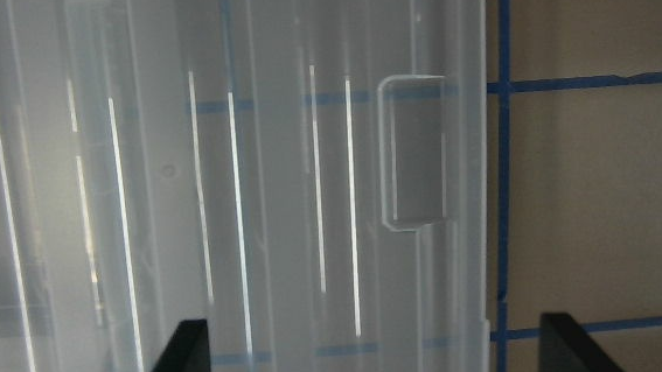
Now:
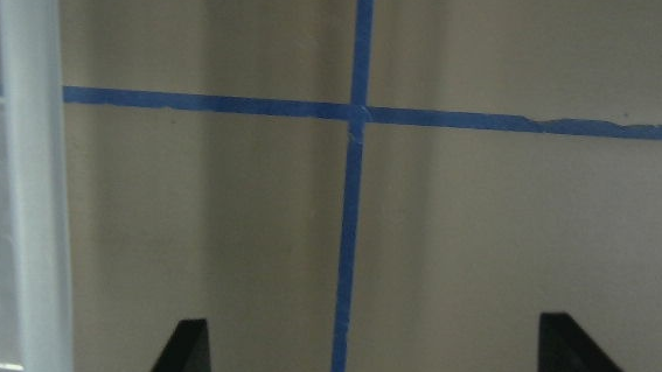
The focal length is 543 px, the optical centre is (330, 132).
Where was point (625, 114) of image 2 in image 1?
out of view
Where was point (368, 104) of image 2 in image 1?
[511, 80]
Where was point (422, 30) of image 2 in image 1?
[542, 25]
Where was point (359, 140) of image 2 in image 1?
[505, 105]
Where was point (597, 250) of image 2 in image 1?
out of view
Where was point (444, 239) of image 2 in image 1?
[570, 168]
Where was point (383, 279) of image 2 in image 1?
[530, 202]
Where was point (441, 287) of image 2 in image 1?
[571, 203]
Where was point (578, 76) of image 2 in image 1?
[649, 43]
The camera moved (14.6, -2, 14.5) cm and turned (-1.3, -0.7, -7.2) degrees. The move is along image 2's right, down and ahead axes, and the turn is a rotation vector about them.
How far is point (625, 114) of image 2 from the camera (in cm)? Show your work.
Match in image 1: out of view, so can't triangulate
Estimated depth ≈ 33.1 cm
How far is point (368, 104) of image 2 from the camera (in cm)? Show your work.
Match in image 1: (511, 80)
Lens distortion: small
Without the rotation = (511, 80) rotated by (1.3, 0.7, 7.2) degrees = (525, 91)
Disparity in x = 525 - 368 = 157 px
Pixels from centre = 525 - 330 = 195 px
Depth = (focal length · move right - pixels from centre · move ahead) / disparity = (543 · 14.6 - 195 · 14.5) / 157 = (7927.8 - 2827.5) / 157 = 5100.3 / 157 = 32.5 cm
